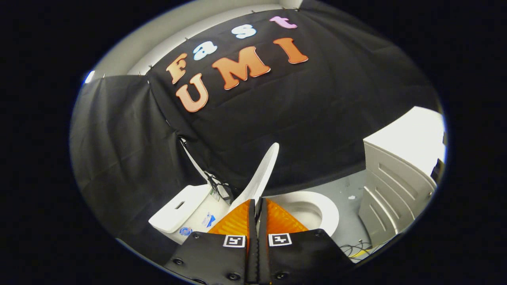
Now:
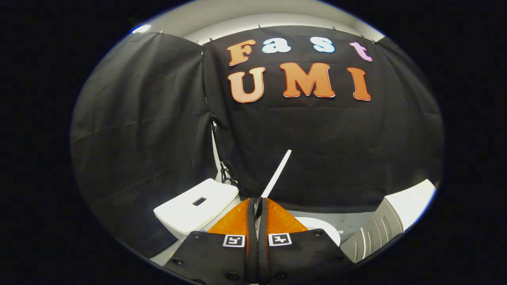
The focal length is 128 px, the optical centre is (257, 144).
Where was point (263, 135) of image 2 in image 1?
[226, 131]
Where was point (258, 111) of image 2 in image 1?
[211, 112]
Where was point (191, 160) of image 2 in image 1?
[177, 177]
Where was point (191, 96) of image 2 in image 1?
[154, 122]
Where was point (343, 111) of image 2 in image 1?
[284, 80]
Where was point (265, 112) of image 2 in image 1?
[217, 110]
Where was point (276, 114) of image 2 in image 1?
[226, 108]
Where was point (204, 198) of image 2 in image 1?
[183, 202]
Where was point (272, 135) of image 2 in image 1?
[233, 128]
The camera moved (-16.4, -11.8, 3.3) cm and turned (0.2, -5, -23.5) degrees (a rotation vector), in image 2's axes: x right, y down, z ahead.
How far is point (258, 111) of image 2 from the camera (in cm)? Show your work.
Match in image 1: (211, 112)
Lens distortion: too large to triangulate
Depth ≈ 106.1 cm
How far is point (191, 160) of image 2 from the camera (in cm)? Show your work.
Match in image 1: (177, 177)
Lens distortion: too large to triangulate
Depth ≈ 111.4 cm
